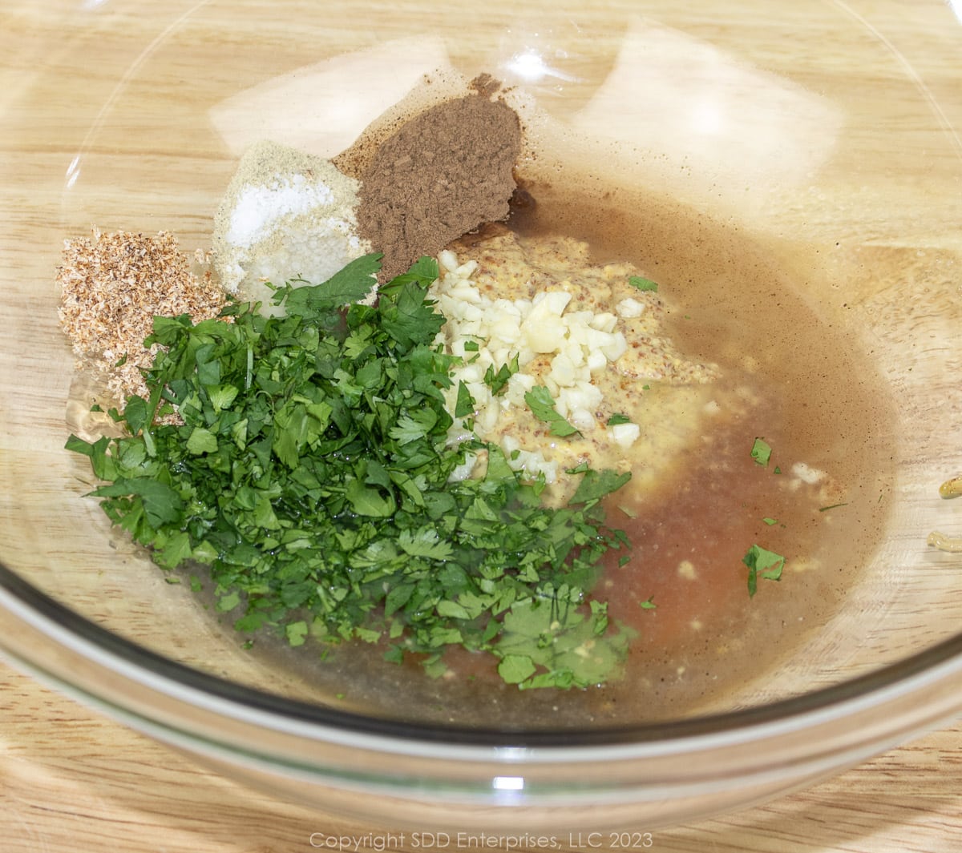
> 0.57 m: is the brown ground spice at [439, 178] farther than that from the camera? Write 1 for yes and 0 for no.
0
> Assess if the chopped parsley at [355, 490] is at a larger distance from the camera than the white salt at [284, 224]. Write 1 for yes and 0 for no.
0
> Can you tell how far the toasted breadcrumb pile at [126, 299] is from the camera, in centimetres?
20.4
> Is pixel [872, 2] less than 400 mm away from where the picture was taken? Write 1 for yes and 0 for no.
1
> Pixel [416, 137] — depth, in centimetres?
23.1
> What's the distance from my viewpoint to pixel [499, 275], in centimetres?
21.7
